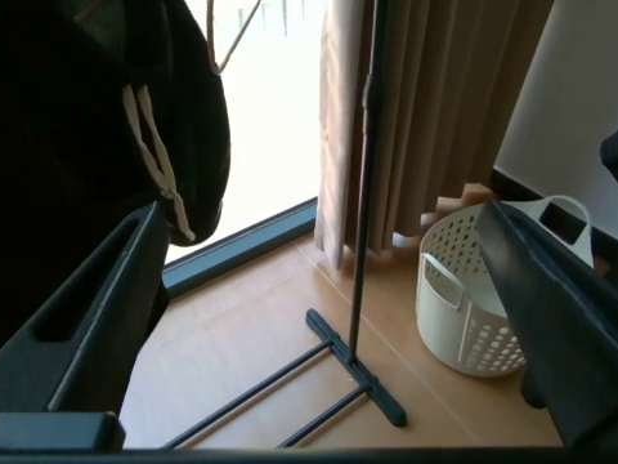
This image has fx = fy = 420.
quick q: the spot at pixel (429, 105) under 50 cm from the cam? True or false?
False
quick q: the spot at pixel (549, 41) under 200 cm from the cam? True or false?
True
quick q: the spot at pixel (509, 44) under 72 cm from the cam? True or false?
False
